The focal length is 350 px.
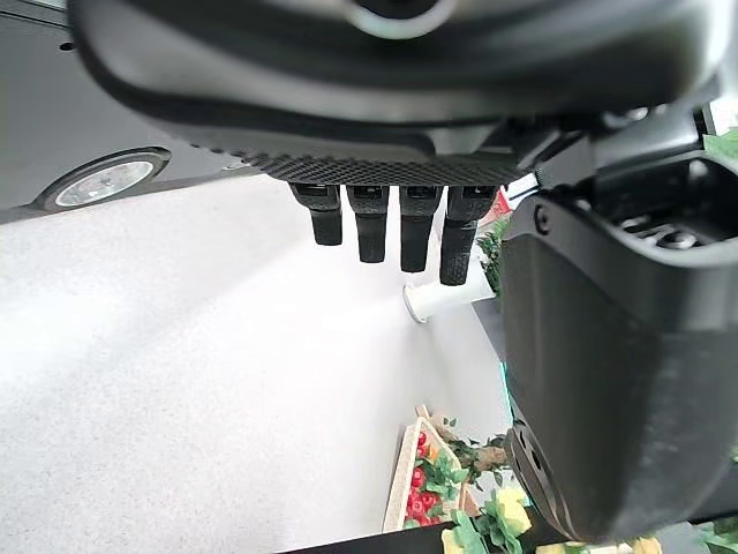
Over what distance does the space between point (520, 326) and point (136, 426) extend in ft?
2.26

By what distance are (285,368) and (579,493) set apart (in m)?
0.91

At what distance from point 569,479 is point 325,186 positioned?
0.342 feet

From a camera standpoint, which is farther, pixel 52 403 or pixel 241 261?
pixel 241 261

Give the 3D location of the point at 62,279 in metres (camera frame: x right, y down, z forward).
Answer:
(-0.519, -0.014, 0.556)

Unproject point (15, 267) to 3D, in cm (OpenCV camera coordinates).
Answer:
(-54.6, -3.2, 50.5)

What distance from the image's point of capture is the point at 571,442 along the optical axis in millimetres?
79

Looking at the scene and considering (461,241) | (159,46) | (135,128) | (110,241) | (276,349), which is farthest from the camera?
(276,349)

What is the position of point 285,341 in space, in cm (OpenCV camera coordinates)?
(-28.3, 14.5, 97.1)

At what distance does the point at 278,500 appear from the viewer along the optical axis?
74.0cm

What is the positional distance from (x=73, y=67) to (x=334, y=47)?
13.97 inches

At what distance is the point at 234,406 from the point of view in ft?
2.43

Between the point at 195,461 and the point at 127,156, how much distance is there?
51.1cm

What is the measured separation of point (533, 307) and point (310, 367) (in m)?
1.00

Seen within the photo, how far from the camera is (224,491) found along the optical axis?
649 mm

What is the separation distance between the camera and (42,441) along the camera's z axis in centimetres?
46.0

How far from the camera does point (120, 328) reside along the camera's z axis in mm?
606

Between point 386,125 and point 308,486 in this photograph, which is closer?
point 386,125

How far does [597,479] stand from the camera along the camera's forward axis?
0.08 m

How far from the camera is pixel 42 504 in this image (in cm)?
43.3

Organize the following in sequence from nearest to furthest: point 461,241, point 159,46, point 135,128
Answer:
point 159,46
point 461,241
point 135,128

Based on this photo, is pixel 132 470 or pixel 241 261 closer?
pixel 132 470

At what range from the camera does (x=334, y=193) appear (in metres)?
0.12
